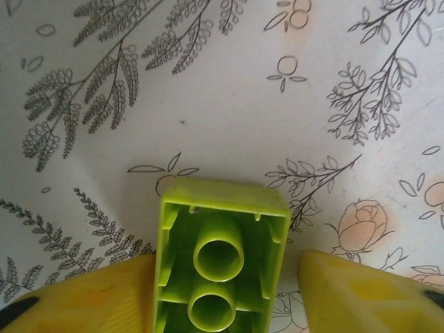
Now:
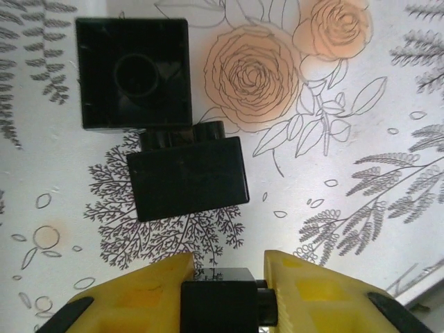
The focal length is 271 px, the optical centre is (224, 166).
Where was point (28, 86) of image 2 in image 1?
out of view
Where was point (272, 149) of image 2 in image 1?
out of view
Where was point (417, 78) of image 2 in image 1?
out of view
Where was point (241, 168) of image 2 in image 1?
moved
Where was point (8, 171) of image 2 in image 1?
out of view
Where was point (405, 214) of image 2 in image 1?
out of view
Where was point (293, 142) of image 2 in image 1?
out of view
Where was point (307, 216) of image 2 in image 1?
out of view
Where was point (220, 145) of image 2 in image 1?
moved
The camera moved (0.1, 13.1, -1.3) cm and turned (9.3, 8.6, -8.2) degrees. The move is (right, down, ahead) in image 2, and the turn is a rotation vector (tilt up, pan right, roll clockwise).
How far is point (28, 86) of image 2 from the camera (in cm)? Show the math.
Same point in image 1: out of view, so can't triangulate
Depth ≈ 9.6 cm
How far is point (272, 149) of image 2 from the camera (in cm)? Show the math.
Same point in image 1: out of view, so can't triangulate
Depth ≈ 10.8 cm
